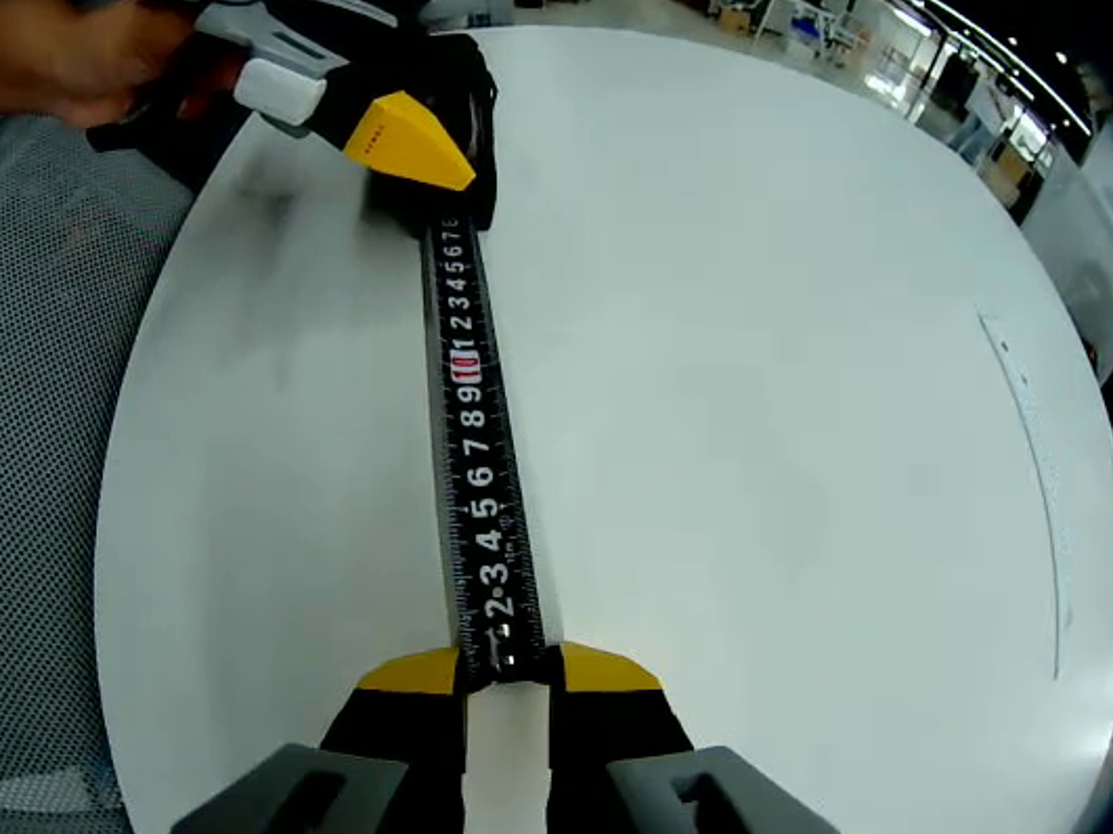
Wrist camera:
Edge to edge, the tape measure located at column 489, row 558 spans 2 cm.
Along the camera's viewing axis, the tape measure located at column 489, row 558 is 12 cm out.
